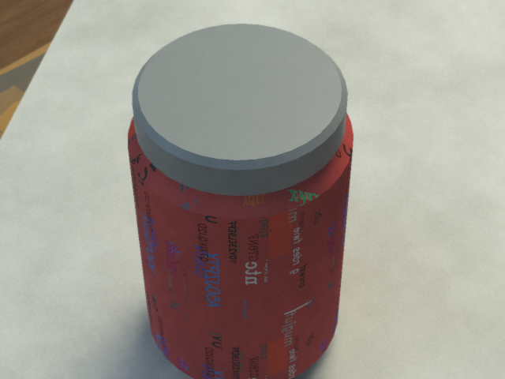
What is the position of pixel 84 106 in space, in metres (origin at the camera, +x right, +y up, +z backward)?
(-0.077, 0.038, -0.511)

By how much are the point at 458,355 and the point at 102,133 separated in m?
0.188

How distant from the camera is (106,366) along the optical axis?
1.356 feet

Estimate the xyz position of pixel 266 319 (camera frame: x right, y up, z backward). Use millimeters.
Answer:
(5, -43, -370)

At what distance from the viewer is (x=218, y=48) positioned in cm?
35.4

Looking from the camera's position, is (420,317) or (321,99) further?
(420,317)

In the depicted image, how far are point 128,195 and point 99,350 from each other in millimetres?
80

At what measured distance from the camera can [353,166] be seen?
48.4 centimetres

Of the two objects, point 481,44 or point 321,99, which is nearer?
point 321,99

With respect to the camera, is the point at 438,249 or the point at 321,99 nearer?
the point at 321,99

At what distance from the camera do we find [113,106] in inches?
20.11

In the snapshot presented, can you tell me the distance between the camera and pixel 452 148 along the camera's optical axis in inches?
19.33

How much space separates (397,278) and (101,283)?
0.118 m

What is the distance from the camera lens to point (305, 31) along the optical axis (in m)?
0.547

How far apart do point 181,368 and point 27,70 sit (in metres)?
0.495

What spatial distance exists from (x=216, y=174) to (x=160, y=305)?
0.263 ft

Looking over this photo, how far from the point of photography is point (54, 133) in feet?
1.635

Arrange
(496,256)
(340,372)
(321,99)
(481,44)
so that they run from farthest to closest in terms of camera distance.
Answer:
(481,44), (496,256), (340,372), (321,99)

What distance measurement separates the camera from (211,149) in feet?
1.060

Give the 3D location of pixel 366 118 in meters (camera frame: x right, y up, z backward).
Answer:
(0.052, 0.032, -0.504)

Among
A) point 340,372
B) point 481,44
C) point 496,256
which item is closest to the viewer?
point 340,372

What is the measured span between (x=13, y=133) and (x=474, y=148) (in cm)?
20.6

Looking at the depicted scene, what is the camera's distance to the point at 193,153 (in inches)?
12.69
